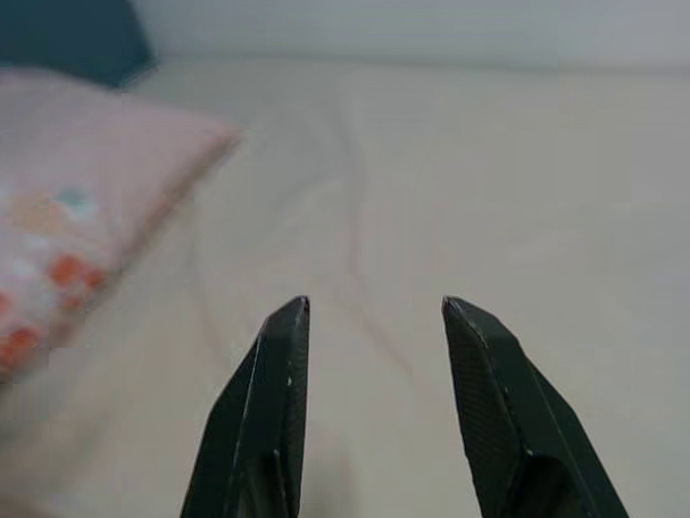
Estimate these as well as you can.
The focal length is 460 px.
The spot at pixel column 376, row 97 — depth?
80.5 cm

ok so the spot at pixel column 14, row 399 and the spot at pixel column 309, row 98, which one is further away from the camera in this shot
The spot at pixel column 309, row 98

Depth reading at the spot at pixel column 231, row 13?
90.0 cm

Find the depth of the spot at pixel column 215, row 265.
55.1 cm

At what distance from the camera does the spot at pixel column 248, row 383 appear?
7.8 cm

